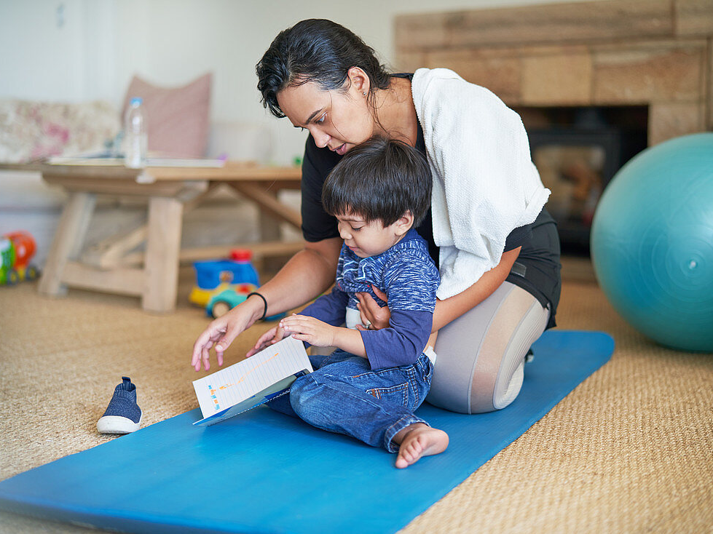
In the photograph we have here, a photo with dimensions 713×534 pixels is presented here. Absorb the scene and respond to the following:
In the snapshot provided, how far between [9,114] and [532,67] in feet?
7.09

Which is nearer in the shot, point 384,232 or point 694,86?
point 384,232

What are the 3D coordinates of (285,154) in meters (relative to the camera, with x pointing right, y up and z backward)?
(-0.35, 0.56, -3.52)

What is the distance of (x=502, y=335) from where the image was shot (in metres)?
1.25

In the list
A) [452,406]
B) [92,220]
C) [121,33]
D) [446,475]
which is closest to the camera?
[446,475]

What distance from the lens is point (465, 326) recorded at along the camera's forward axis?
1272 millimetres

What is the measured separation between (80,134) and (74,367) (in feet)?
5.87

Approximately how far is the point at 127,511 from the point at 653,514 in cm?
66

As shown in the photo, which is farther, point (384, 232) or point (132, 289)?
point (132, 289)

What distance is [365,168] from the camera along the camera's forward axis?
111 centimetres

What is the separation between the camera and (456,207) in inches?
45.6

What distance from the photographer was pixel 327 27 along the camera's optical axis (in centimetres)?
114

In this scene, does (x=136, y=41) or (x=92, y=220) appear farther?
(x=136, y=41)

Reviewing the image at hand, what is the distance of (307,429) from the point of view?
1.17m

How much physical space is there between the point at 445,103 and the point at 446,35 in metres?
2.04

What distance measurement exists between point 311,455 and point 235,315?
0.29m

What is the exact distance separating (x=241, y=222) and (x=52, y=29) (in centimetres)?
135

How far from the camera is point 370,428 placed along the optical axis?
3.50ft

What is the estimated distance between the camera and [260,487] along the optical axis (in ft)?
3.09

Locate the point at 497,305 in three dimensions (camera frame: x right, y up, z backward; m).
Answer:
(0.26, -0.07, -1.28)

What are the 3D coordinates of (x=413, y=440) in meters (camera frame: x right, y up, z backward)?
(0.08, -0.25, -1.01)

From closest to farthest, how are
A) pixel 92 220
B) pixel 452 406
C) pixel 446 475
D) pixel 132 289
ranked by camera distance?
pixel 446 475 < pixel 452 406 < pixel 132 289 < pixel 92 220

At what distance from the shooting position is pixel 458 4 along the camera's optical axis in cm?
303
